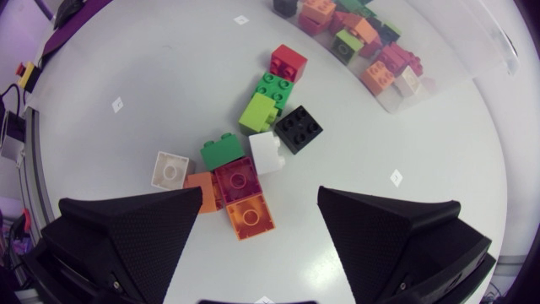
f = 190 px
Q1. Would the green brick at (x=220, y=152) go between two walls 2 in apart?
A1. yes

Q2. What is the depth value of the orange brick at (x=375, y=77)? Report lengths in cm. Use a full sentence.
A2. The orange brick at (x=375, y=77) is at a depth of 17.7 cm.

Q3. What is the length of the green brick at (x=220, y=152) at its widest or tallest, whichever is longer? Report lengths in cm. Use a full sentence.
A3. The true length of the green brick at (x=220, y=152), not its pixel size, is 3.2 cm.

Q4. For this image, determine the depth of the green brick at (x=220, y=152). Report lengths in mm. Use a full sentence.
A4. Along the camera's viewing axis, the green brick at (x=220, y=152) is 147 mm out.

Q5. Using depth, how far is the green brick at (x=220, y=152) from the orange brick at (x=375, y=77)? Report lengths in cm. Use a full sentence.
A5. The distance separating the green brick at (x=220, y=152) and the orange brick at (x=375, y=77) is roughly 17.9 cm.

